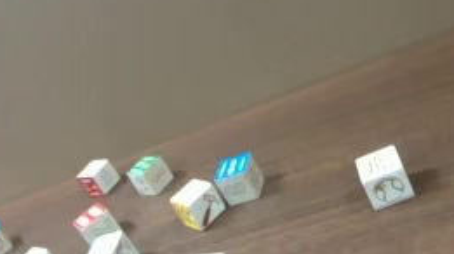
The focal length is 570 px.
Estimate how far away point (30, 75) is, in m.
0.672
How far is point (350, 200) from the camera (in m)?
0.421
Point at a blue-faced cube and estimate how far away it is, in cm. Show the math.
Location: (239, 176)
Edge pixels: (228, 159), (249, 201)
Apparent size = √((249 - 228)² + (201 - 159)²) = 47 px
Real size ≈ 4.0 cm
Depth = focal length · real size / apparent size = 570 · 4.0 / 47 = 48.5 cm
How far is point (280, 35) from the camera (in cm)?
61.9
